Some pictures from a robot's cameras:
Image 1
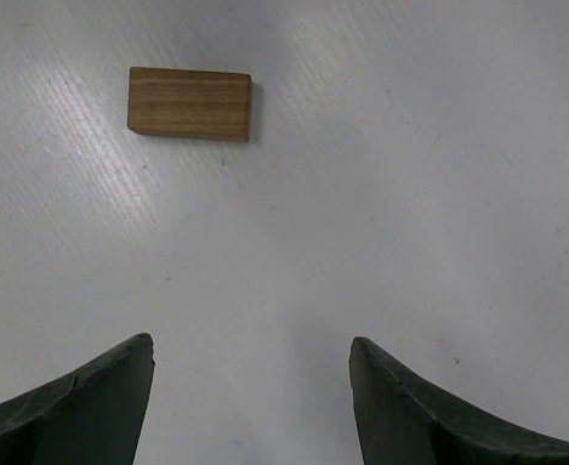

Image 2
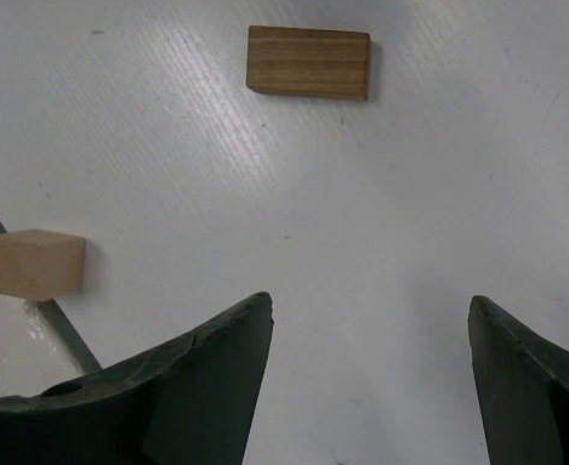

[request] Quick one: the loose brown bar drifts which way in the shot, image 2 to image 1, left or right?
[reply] Left.
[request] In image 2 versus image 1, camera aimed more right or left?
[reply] Left.
